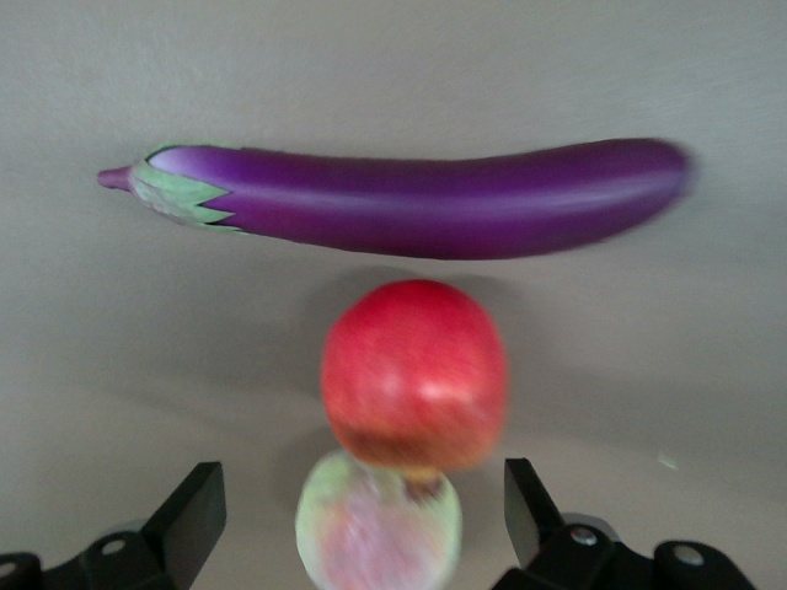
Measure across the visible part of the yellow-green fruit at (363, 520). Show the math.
Actual span ~ 7.9 cm
Edges: (295, 520), (461, 520)
Span in the image = 461 - 295 = 166 px
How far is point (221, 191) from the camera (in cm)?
19.8
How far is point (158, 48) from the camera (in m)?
0.22
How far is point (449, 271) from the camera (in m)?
0.23
